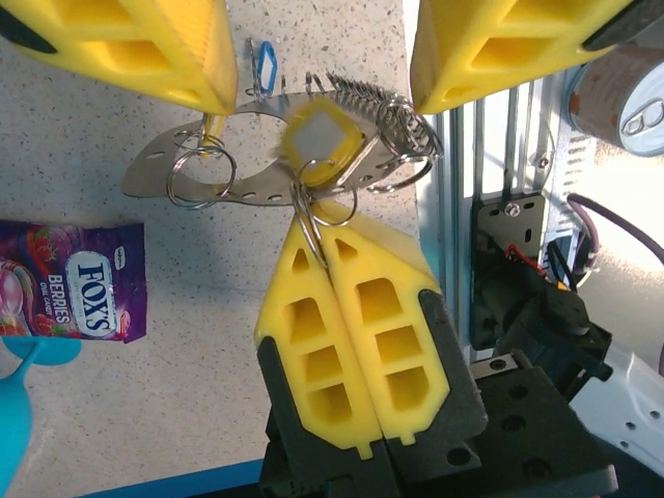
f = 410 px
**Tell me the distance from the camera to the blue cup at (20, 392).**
Roughly 353 mm

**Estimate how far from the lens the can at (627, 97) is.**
Roughly 286 mm

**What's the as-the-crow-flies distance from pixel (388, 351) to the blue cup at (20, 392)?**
Roughly 392 mm

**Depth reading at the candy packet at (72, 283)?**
Roughly 357 mm

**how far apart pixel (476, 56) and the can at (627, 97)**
Roughly 295 mm

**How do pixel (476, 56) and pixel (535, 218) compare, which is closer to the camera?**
Pixel (476, 56)

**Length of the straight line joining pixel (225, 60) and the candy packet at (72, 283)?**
Roughly 350 mm

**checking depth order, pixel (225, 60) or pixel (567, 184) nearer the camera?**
Pixel (225, 60)

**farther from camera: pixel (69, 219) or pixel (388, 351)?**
Pixel (69, 219)

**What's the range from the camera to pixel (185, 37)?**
Roughly 63 mm

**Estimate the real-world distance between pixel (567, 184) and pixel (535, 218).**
Roughly 44 mm

